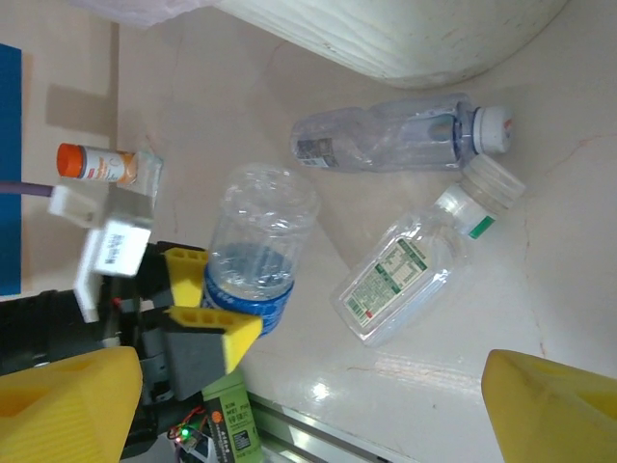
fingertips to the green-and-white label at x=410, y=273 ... 18.7 centimetres.
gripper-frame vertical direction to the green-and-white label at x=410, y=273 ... Down.
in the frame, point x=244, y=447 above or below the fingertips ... Below.
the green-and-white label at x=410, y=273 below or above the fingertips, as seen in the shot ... Above.
